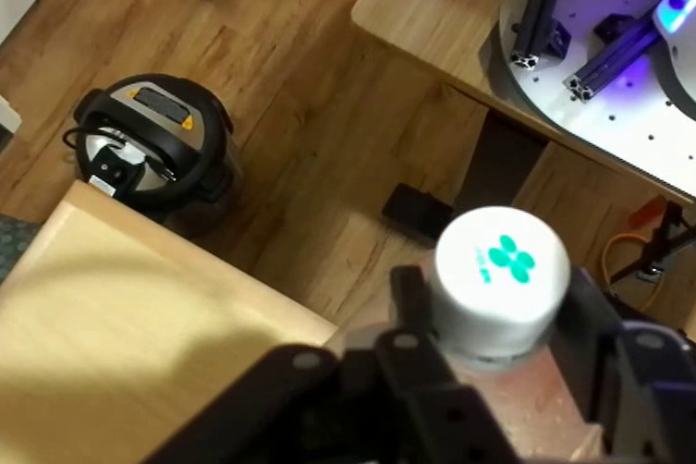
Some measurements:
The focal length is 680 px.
Prompt: Would you mind estimating how wide the white cap is?
A: 0.7 in
B: 1.2 in
Response: B: 1.2 in

Prompt: what is distance of the white cap to the camera
A: 5.9 in
B: 12.4 in
Response: A: 5.9 in

